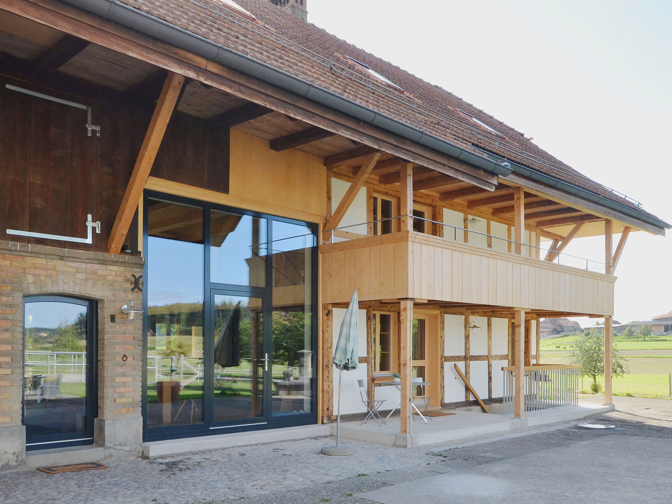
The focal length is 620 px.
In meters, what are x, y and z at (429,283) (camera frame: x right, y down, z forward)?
(1.43, 0.49, 9.47)

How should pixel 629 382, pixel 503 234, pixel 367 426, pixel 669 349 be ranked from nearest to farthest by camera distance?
pixel 367 426 < pixel 503 234 < pixel 629 382 < pixel 669 349

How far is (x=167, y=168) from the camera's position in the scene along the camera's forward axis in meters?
8.54

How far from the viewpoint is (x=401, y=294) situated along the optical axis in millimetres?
9150

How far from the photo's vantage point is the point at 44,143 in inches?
292

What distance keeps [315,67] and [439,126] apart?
8.71 feet

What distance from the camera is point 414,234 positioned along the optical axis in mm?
9207

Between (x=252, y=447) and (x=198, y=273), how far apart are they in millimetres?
2576

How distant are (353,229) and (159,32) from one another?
5.95 m

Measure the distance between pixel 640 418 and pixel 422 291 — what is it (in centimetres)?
666

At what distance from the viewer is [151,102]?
8174mm

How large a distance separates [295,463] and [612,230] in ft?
37.4

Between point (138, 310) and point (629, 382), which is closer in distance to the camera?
point (138, 310)

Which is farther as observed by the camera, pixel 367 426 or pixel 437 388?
pixel 437 388

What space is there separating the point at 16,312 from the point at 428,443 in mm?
5817

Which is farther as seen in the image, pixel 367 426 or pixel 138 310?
pixel 367 426

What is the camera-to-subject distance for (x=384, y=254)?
9484 millimetres

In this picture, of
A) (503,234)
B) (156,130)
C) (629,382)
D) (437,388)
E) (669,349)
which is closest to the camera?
(156,130)

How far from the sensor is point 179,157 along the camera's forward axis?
868cm

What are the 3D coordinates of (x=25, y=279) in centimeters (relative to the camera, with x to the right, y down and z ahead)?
(-353, 31, 714)

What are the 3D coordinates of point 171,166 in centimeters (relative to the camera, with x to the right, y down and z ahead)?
(-226, -118, 858)

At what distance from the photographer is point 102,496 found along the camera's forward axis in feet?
19.3

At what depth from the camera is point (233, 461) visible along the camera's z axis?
7683mm
